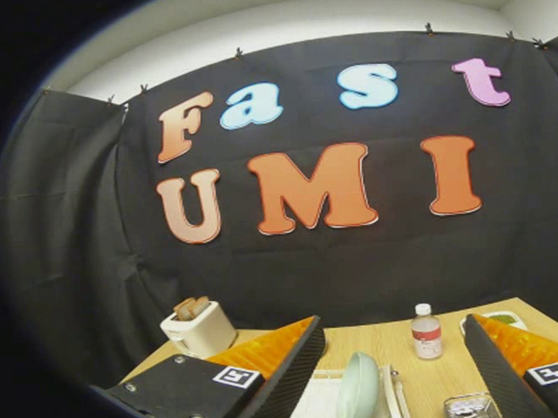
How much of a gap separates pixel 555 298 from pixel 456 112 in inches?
31.77

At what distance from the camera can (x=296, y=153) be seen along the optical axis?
32.41 inches

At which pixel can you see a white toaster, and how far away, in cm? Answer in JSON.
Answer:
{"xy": [198, 327], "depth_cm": 65.6}

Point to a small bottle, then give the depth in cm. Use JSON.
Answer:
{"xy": [427, 332], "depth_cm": 42.0}

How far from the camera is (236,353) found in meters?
0.104

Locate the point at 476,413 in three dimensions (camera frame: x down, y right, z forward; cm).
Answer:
(37.0, 25.6, 22.9)

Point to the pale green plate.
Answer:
[358, 390]

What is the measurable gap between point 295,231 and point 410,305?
0.437 metres

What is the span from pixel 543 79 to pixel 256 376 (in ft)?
3.812

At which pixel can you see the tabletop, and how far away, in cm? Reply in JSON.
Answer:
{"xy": [378, 344], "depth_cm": 60.2}

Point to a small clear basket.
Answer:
(472, 415)

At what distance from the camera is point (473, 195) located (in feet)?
2.153

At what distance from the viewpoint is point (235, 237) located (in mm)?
904

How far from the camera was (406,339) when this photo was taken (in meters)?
0.589

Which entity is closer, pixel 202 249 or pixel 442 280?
pixel 442 280

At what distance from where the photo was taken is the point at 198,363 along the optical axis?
0.085 m

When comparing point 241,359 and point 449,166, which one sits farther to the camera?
point 449,166

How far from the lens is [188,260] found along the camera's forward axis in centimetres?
97.5

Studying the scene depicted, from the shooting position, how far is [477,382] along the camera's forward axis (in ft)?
1.038

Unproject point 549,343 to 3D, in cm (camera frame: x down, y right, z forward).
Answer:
(6.3, 9.8, 5.6)

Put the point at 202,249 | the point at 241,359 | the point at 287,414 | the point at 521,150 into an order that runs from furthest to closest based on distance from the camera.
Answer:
1. the point at 202,249
2. the point at 521,150
3. the point at 241,359
4. the point at 287,414

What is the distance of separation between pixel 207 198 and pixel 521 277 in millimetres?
1081

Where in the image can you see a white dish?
(505, 318)
